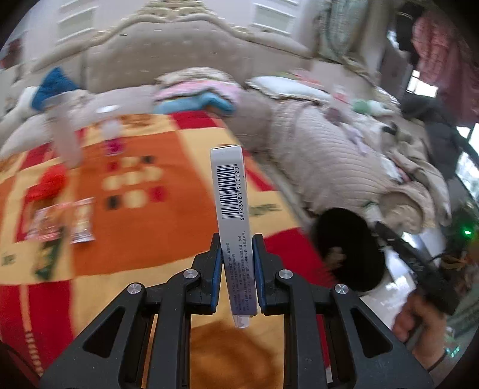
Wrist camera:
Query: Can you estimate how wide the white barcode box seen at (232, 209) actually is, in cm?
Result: 1.8 centimeters.
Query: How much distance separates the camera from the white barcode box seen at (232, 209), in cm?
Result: 10.3 centimeters.
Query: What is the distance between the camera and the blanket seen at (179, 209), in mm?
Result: 271 millimeters.
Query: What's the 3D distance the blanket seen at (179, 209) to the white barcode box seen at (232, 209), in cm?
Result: 18.8 centimeters.
